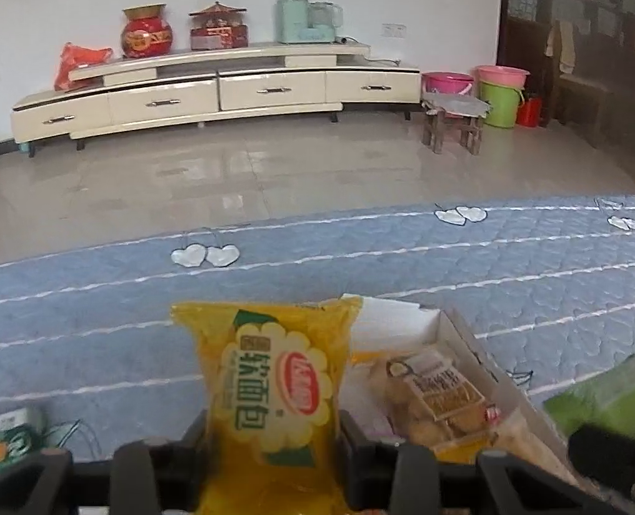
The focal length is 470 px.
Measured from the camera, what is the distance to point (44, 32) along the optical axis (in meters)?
1.96

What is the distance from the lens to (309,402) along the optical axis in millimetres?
120

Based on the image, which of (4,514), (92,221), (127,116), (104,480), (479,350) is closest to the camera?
(4,514)

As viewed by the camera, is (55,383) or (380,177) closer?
(55,383)

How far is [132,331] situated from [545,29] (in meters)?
3.14

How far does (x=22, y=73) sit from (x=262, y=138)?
1.38m

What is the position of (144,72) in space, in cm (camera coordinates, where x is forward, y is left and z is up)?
(210.1, 83.2, 94.9)

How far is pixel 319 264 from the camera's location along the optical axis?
1.378 ft

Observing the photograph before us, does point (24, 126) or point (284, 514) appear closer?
point (284, 514)

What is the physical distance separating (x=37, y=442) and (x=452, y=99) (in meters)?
2.25

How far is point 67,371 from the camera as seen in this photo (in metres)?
0.30

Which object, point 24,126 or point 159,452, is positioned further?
point 24,126

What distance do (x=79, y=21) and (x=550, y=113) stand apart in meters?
2.81

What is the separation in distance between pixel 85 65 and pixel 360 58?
148.2 centimetres

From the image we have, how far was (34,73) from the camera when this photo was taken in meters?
2.06

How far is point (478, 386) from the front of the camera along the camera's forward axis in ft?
0.87

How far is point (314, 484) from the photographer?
0.11 m

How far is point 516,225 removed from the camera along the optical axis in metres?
0.50

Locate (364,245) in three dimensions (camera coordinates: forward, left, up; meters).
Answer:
(0.452, -0.045, 0.012)

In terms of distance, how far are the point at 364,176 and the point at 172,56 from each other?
43.98 inches

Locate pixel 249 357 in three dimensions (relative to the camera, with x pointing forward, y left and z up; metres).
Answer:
(0.121, 0.018, -0.026)

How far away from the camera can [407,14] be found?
241.0 cm

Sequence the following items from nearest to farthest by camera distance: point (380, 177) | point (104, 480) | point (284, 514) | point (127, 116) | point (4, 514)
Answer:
1. point (4, 514)
2. point (104, 480)
3. point (284, 514)
4. point (380, 177)
5. point (127, 116)
